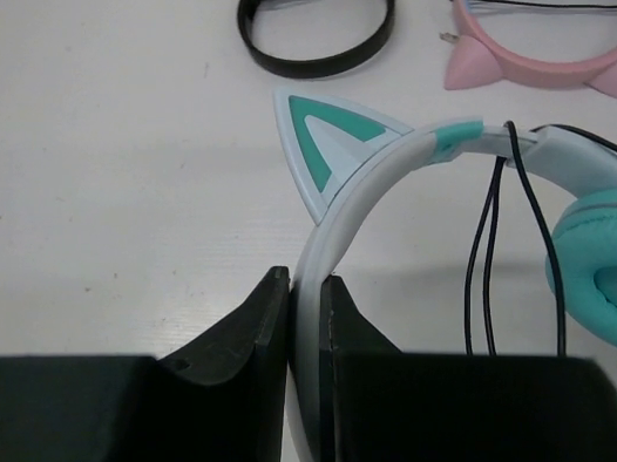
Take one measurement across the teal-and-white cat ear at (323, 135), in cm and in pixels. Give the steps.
Physical size ≈ 4.0 cm
Opposite edges: (278, 90), (357, 169)
Size in pixels = √((357 - 278)² + (169 - 90)²) = 112 px
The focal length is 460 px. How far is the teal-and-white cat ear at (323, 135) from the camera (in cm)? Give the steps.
Distance = focal length × physical size / size in pixels = 460 × 4.0 / 112 = 16.4 cm
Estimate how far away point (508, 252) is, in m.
0.361
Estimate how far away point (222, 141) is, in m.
0.416
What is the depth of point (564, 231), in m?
0.192
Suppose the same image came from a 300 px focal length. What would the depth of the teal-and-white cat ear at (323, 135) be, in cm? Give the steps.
Distance = focal length × physical size / size in pixels = 300 × 4.0 / 112 = 10.7 cm
